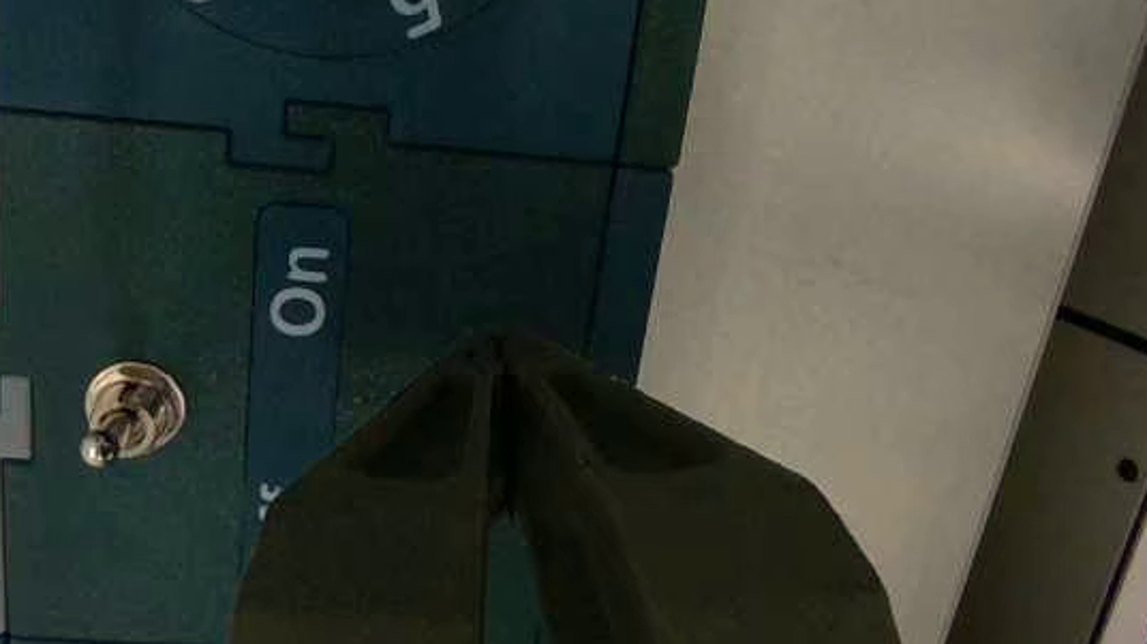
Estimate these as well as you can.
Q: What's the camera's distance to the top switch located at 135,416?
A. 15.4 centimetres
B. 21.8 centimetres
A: A
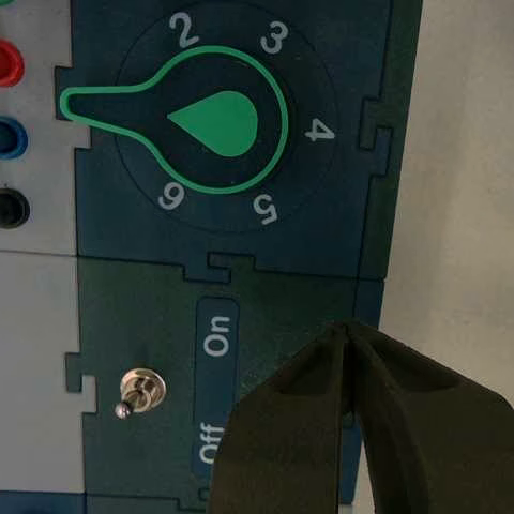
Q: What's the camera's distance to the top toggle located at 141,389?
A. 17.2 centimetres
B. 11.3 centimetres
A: A
